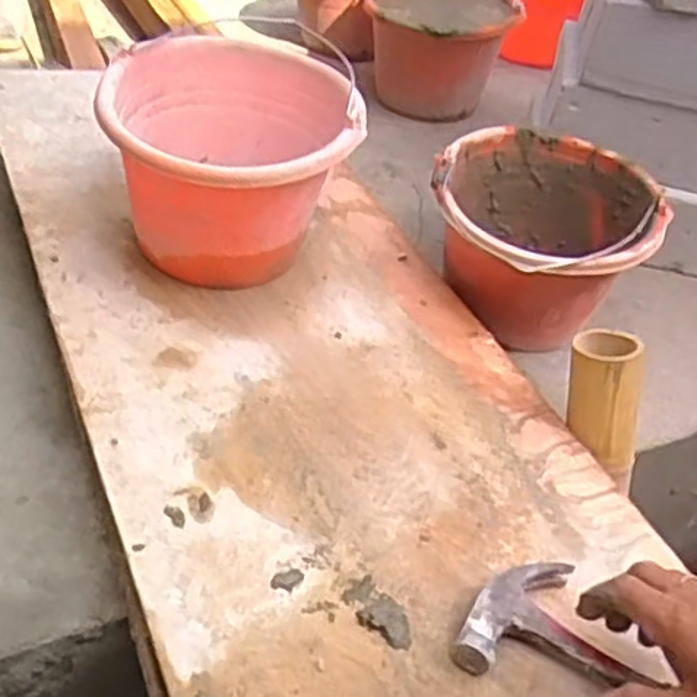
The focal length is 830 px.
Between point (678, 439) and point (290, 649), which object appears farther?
point (678, 439)

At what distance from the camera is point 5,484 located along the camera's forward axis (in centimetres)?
67.3

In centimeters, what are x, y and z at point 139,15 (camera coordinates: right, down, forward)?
(-35.5, -56.7, 136.3)

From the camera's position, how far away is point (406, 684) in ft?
1.713

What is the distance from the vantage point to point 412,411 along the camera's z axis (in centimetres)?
69.1

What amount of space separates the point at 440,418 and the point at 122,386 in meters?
0.260

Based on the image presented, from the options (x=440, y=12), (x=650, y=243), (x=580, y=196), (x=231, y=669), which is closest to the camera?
(x=231, y=669)

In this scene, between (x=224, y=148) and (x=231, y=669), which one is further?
(x=224, y=148)

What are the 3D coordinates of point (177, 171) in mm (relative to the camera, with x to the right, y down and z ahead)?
(-131, -135, 621)

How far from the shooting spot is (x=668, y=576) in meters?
0.520

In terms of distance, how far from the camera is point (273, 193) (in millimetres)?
656

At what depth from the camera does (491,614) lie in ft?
1.791

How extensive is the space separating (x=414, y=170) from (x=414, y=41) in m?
0.194

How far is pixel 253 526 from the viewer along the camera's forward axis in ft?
1.910

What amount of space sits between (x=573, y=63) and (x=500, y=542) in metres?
0.563

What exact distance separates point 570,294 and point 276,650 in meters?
0.455

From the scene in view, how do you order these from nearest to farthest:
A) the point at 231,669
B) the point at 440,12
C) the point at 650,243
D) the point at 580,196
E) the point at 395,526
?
the point at 231,669 → the point at 395,526 → the point at 650,243 → the point at 580,196 → the point at 440,12

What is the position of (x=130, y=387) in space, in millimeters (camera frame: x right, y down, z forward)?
(-173, 31, 653)

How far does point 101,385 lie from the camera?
64.8 centimetres

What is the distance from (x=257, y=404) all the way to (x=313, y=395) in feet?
0.155

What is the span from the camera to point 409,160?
1.145 metres

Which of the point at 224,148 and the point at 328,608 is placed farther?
the point at 224,148
